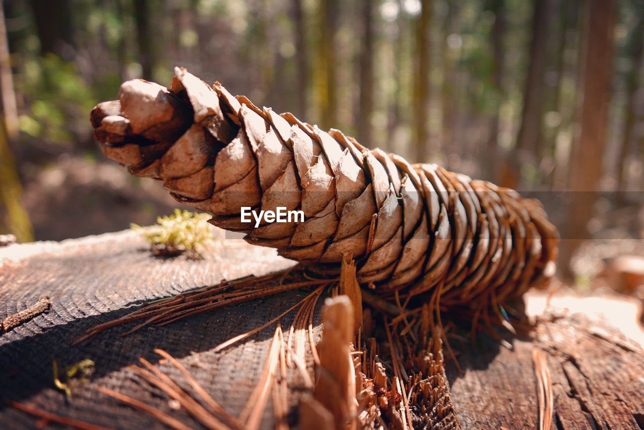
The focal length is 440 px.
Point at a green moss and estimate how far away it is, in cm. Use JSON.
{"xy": [177, 232], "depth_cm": 15.1}
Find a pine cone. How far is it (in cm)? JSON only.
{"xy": [330, 194], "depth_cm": 11.5}
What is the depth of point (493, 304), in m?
0.149
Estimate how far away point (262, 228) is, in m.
0.114
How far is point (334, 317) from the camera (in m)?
0.084
